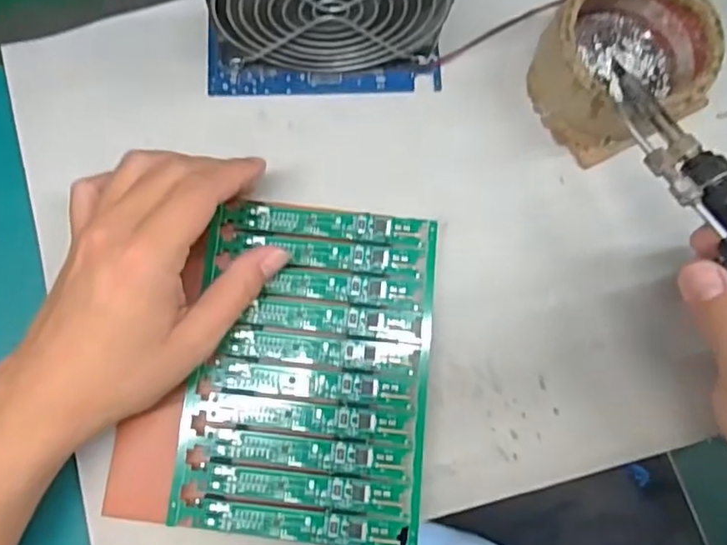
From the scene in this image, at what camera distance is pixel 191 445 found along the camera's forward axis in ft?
0.979

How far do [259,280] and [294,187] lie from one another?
0.220ft

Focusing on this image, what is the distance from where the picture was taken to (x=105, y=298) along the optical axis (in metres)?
0.248

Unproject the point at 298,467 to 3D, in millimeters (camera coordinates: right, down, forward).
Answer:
(-33, 96, 300)

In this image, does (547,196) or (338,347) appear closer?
(338,347)

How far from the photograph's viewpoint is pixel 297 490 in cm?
29.7

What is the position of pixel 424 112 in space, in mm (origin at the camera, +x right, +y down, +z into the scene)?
(35, -94, 352)

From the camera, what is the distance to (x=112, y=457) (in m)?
0.303

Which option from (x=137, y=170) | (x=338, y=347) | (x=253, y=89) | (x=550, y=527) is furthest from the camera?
(x=550, y=527)

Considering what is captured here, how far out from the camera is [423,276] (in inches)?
12.60

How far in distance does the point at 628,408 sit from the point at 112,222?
0.277 meters

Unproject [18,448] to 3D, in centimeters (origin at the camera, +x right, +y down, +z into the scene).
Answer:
(-14.6, 7.5, 24.6)

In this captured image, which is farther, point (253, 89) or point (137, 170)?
point (253, 89)

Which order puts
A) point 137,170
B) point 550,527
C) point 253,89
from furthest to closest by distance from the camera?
1. point 550,527
2. point 253,89
3. point 137,170

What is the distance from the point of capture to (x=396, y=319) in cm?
31.5

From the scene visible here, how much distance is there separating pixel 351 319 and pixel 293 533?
107 millimetres

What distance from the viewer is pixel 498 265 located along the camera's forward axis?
34.0cm

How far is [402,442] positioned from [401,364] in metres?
0.038

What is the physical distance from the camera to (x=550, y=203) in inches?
13.74

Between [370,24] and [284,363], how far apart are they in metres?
0.179

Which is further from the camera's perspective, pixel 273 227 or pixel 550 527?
pixel 550 527

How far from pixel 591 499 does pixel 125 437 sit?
1.209 feet

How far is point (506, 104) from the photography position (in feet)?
1.168
